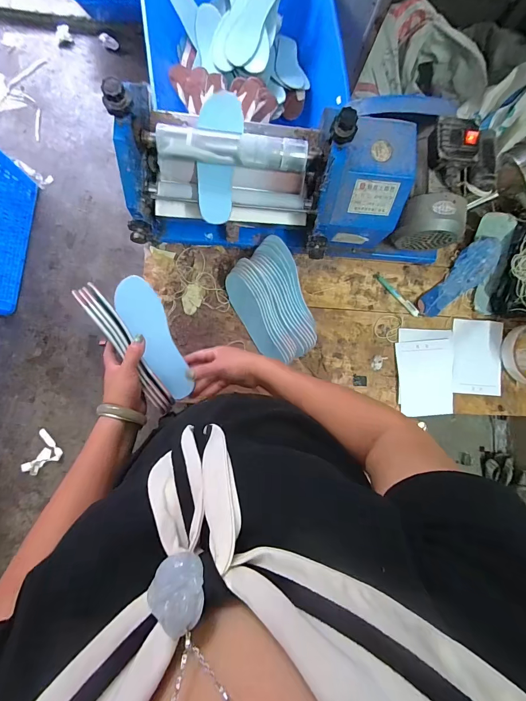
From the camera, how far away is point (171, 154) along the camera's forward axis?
56.0 centimetres

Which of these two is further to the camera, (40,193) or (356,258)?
(40,193)

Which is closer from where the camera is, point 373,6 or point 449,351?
point 449,351

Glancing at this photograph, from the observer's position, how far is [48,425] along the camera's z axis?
1.336 m

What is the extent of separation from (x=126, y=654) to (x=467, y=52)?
1.846 metres

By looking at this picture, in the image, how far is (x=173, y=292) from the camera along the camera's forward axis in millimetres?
722

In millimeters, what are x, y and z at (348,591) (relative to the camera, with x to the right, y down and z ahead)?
(43, 120, 161)

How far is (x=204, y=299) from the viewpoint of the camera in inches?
28.84

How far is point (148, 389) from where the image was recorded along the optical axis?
1.627 feet

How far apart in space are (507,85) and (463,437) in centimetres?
131.2

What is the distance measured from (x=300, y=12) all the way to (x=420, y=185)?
796 mm

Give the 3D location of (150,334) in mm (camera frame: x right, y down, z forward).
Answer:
(-191, -28, 553)

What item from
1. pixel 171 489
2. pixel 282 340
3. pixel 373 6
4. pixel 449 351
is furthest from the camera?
pixel 373 6

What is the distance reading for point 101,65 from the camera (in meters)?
1.414

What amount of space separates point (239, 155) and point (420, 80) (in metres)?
1.121

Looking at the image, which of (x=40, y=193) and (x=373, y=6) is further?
(x=40, y=193)

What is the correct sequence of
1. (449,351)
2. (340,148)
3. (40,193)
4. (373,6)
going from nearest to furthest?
1. (340,148)
2. (449,351)
3. (373,6)
4. (40,193)

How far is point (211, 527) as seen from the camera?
192mm

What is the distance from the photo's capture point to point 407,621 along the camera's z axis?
0.145 m

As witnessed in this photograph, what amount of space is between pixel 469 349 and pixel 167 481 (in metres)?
0.781

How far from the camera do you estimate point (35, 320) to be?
4.323 ft

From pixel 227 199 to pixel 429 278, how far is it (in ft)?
1.673

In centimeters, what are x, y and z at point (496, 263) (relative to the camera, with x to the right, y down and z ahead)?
(54.2, -20.2, 75.2)
